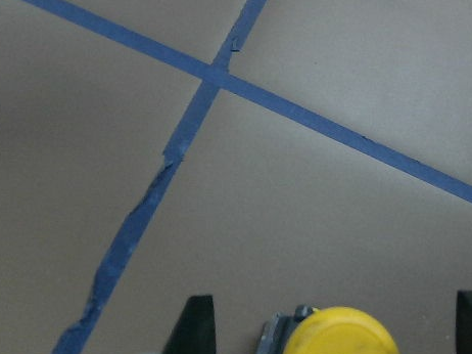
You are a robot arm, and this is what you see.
Query: How far does the yellow button at (339, 346) sit from the gripper fingertips in cm? A rough figure will do.
Result: That's about 3 cm.
